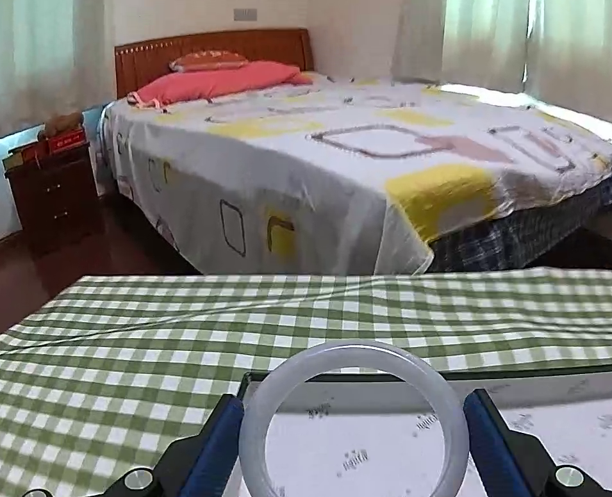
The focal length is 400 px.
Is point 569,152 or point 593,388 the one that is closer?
point 593,388

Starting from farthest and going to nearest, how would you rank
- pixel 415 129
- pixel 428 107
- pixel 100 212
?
pixel 100 212
pixel 428 107
pixel 415 129

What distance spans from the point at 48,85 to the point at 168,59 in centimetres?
73.4

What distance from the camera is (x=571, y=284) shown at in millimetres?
404

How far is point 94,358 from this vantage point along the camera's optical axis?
1.057ft

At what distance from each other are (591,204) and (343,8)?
6.709 feet

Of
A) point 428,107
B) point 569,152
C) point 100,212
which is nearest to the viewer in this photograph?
point 569,152

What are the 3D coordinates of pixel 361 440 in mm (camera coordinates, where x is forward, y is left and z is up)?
(236, -35, -126)

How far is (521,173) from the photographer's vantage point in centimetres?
63.6

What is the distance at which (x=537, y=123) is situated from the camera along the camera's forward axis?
1.11 metres

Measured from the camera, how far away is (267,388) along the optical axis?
12.1 centimetres

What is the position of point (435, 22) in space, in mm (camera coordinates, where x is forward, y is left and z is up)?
(1674, -601, 1165)

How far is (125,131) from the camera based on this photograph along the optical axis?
1.49 metres

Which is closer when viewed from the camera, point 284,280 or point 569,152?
point 284,280

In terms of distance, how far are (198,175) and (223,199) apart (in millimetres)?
124

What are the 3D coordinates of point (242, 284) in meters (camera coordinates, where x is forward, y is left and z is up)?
(0.462, 0.075, -0.042)

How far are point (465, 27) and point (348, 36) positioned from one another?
95.5 cm

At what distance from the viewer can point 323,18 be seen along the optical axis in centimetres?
242.7

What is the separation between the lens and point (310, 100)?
132.2 cm

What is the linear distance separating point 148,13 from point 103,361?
2.36 m

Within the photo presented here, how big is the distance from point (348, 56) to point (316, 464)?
2586 mm

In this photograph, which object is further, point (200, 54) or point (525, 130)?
point (200, 54)

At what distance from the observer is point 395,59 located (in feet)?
6.58
